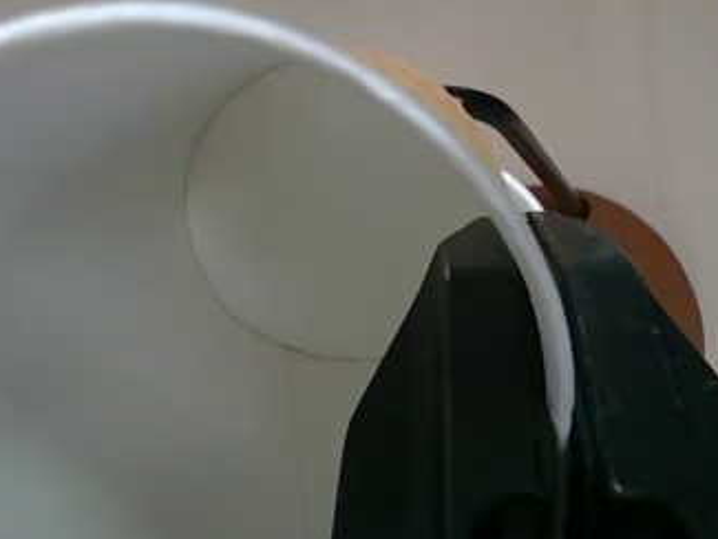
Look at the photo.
1. what depth is the spot at pixel 703,427 at
(a) 6.1 centimeters (b) 3.4 centimeters
a
2. Pick the nearer of the spot at pixel 244,241 and the spot at pixel 376,434.
(a) the spot at pixel 376,434 (b) the spot at pixel 244,241
a
3. Is the spot at pixel 579,414 less than 10 centimeters away from where the picture was taken?
(a) Yes (b) No
a
4. The spot at pixel 515,385 is how far from the camera?
(a) 19.0 centimeters (b) 9.1 centimeters (c) 13.2 centimeters (d) 6.3 centimeters
d
5. The spot at pixel 621,89 — depth?
(a) 28.9 centimeters (b) 14.0 centimeters (c) 6.8 centimeters
a
